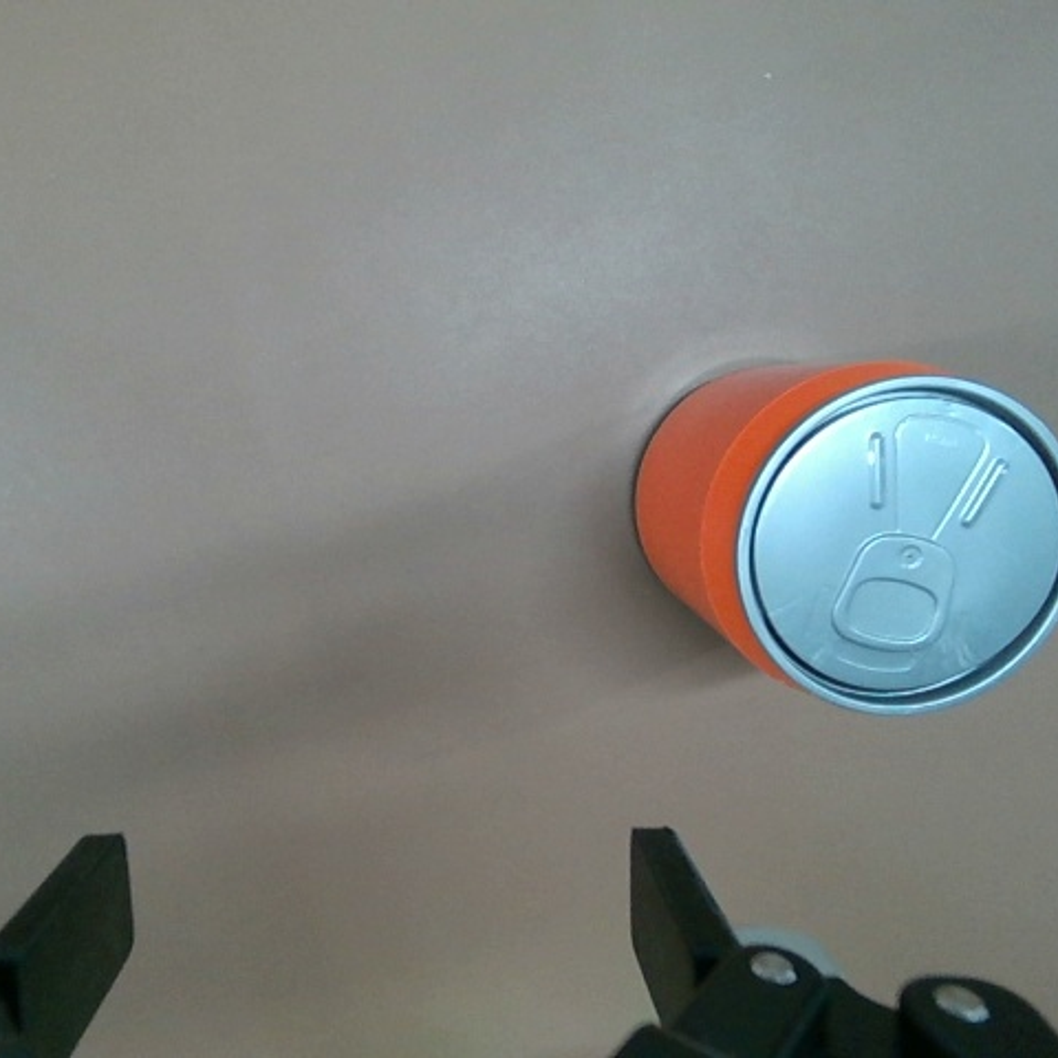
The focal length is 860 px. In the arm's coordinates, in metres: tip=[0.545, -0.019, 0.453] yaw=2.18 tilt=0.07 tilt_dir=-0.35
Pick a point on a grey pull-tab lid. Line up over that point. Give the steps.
Grey pull-tab lid: pixel (909, 552)
Going straight down, the gripper lands at: (452, 520)
Error right in the image: about 0.230 m
Error up in the image: about 0.006 m (measured in the arm's xy plane; from this camera angle, the point appears below the landing spot)
Image right, in the arm's axes = (cos(yaw), sin(yaw)) = (cos(2.18), sin(2.18)) = (-0.572, 0.820)
Image up, in the arm's axes = (-sin(yaw), cos(yaw)) = (-0.820, -0.572)
Move = error right * image right + error up * image up = 0.230 * (-0.572, 0.820) + 0.006 * (-0.820, -0.572) = (-0.136, 0.185) m
New position = tip + move = (0.545, -0.019) + (-0.136, 0.185) = (0.409, 0.166) m
Length of the move = sqrt((-0.136)^2 + 0.185^2) = 0.230 m
Lined up before moving (within 0.02 m)? 0.230 >= 0.02, so no
